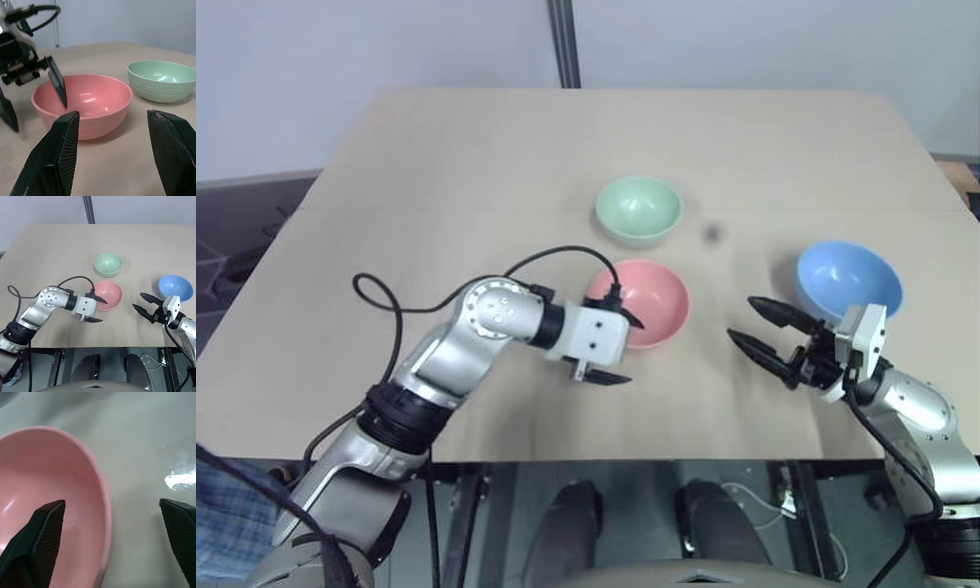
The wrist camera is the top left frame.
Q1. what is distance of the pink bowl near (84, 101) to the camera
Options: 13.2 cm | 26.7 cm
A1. 26.7 cm

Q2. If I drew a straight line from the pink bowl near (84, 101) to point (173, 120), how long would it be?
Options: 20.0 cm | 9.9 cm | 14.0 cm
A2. 20.0 cm

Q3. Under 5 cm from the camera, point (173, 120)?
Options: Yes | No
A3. No

